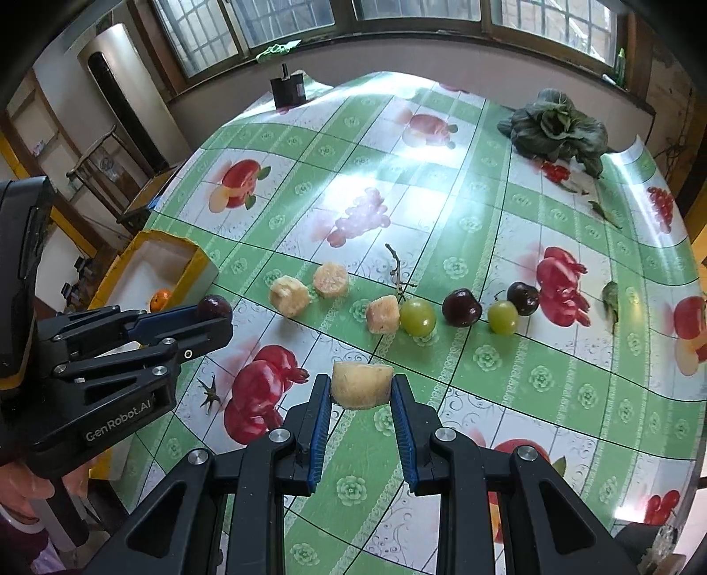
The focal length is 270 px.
### As seen in the photo, which lies farther from the camera: the surface at (x=434, y=476) or the surface at (x=419, y=537)?
Between the surface at (x=434, y=476) and the surface at (x=419, y=537), the one lying at greater depth is the surface at (x=419, y=537).

### As seen in the photo, which lies farther from the camera: the surface at (x=345, y=307) or the surface at (x=502, y=148)?
Between the surface at (x=345, y=307) and the surface at (x=502, y=148), the one lying at greater depth is the surface at (x=502, y=148).

### As seen in the photo, which lies farther from the camera: the surface at (x=543, y=154) or the surface at (x=225, y=393)?
Between the surface at (x=543, y=154) and the surface at (x=225, y=393), the one lying at greater depth is the surface at (x=543, y=154).

### Depth to the surface at (x=348, y=291), please. Use mm.
The distance between the lens and the surface at (x=348, y=291) is 231 millimeters.

